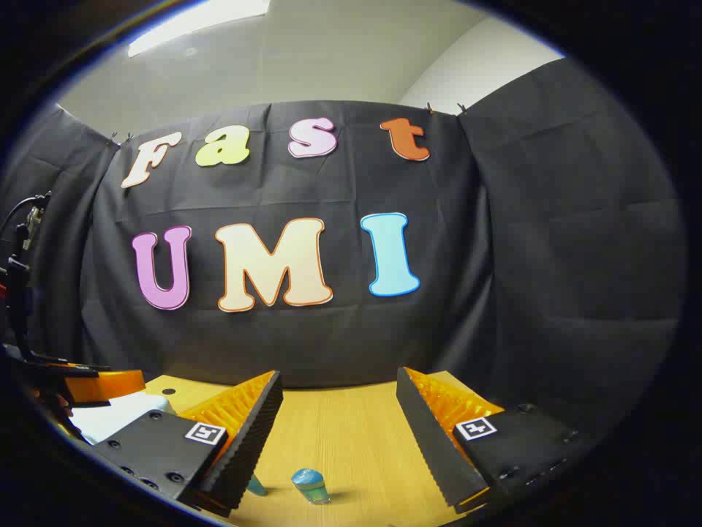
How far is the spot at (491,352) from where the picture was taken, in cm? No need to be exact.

78 cm

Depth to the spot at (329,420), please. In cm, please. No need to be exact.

50 cm

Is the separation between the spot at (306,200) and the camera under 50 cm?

no

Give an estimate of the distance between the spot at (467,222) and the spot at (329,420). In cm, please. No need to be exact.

97 cm

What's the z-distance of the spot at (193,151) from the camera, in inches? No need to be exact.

32 in

